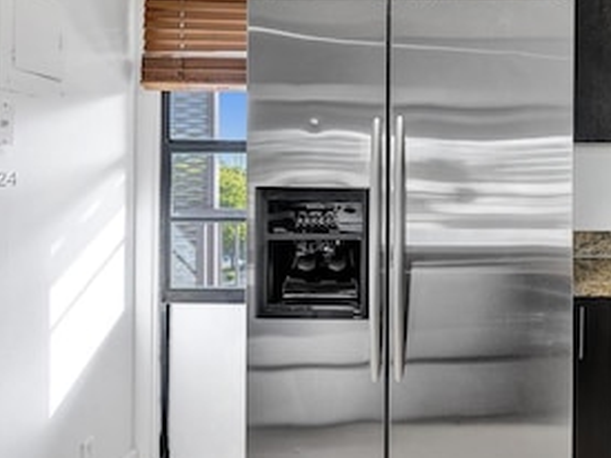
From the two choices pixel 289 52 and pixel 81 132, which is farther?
pixel 81 132

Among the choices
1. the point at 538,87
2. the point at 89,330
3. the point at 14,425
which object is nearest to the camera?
the point at 538,87

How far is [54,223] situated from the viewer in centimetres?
280

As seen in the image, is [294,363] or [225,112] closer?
[294,363]

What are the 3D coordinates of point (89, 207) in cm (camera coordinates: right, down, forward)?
(-78, -9, 307)

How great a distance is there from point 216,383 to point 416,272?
1532 mm

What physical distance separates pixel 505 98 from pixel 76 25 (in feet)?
5.29

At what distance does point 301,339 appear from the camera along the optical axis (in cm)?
236

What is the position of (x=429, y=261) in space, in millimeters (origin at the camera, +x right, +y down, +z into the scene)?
(375, 95, 2271)

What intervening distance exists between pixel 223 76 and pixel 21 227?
1104 mm

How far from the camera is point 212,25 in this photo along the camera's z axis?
334cm

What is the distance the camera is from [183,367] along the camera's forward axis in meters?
3.56

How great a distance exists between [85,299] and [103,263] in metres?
0.19

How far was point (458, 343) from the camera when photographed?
2279mm

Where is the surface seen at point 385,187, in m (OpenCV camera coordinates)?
(0.24, -0.12, 2.25)

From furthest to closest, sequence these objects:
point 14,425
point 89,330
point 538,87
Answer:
point 89,330 → point 14,425 → point 538,87

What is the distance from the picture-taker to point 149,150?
3.47m

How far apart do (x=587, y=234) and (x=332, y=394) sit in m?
1.34

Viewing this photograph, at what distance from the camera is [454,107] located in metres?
2.22

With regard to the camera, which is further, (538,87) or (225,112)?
(225,112)

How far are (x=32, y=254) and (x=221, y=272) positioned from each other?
3.37 ft

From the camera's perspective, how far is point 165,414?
3.58 metres

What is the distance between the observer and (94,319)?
3.11m
